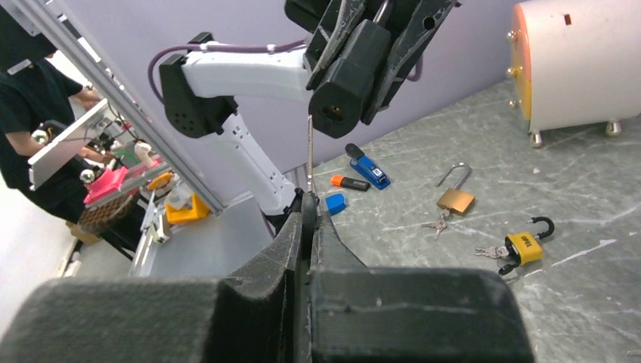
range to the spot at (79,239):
293.0 cm.
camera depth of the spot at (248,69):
38.4 cm.
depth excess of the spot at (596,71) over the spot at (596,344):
10.4 cm.
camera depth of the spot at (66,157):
90.9 cm.
